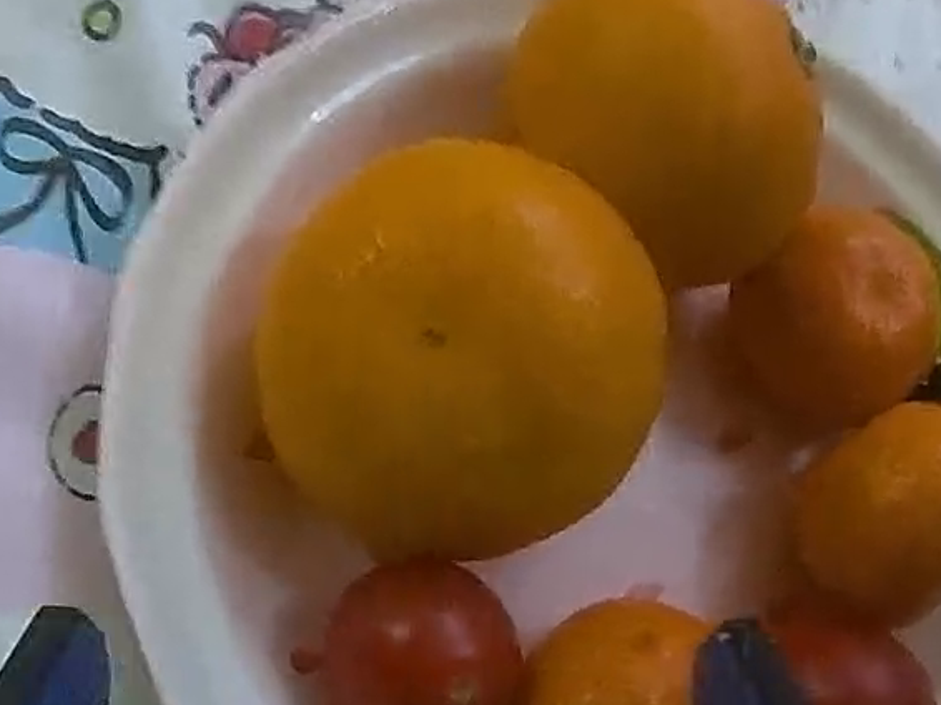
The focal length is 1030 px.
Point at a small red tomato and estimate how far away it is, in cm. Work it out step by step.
Pixel: (423, 647)
Edges: (323, 644), (522, 677)
Apparent span = √((522 - 323)² + (677 - 644)²) = 202 px
Real span ≈ 2.9 cm
Depth = focal length · real span / apparent span = 1030 · 2.9 / 202 = 14.8 cm
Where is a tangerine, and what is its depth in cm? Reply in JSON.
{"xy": [459, 340], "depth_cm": 13.7}
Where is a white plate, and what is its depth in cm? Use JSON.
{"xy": [228, 572], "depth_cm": 15.4}
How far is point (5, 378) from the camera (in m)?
0.158
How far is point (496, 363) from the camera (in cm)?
13.8
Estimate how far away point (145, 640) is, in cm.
13.7
